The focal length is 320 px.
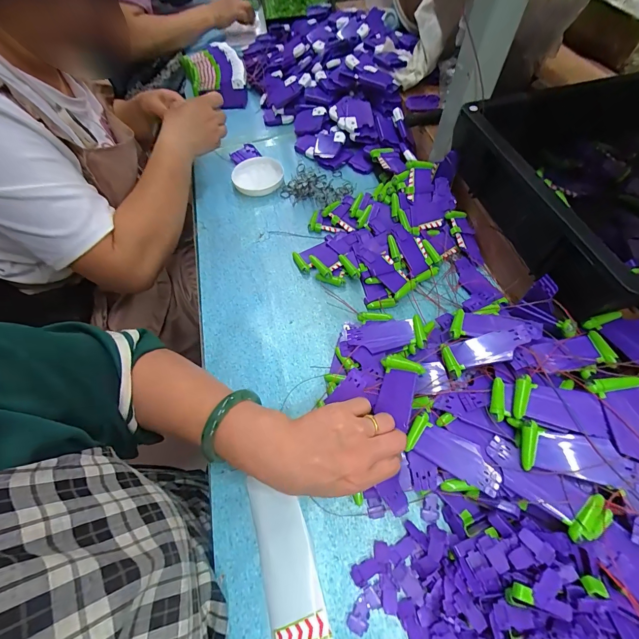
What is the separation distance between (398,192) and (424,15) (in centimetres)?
35.1

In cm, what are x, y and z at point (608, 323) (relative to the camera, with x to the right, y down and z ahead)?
(30.6, 0.4, 33.9)

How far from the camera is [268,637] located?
28.2cm

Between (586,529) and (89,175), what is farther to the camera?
(89,175)

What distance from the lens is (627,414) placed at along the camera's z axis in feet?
0.921

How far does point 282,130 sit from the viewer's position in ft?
2.235

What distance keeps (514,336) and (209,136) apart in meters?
0.533

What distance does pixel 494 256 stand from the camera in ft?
1.509

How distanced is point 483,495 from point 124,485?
12.25 inches

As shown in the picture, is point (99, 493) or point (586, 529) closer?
point (99, 493)

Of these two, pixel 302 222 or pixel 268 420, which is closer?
pixel 268 420

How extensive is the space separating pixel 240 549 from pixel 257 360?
0.652 ft

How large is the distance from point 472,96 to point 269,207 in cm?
33.1

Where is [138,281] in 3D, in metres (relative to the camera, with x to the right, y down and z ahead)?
(-0.288, -0.061, 0.511)

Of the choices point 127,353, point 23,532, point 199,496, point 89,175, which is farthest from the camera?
point 89,175

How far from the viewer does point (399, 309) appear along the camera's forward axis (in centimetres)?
44.5

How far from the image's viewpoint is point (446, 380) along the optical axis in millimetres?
361

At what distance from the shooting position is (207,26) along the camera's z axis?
892 millimetres

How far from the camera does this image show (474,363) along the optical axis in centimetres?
34.4

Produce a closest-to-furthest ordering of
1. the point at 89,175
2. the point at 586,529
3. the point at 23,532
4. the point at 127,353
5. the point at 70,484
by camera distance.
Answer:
the point at 23,532, the point at 70,484, the point at 586,529, the point at 127,353, the point at 89,175

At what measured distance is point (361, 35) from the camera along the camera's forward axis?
68.6 centimetres

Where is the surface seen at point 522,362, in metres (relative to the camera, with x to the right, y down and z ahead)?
(0.209, 0.044, 0.331)

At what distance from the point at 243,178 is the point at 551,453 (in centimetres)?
59.9
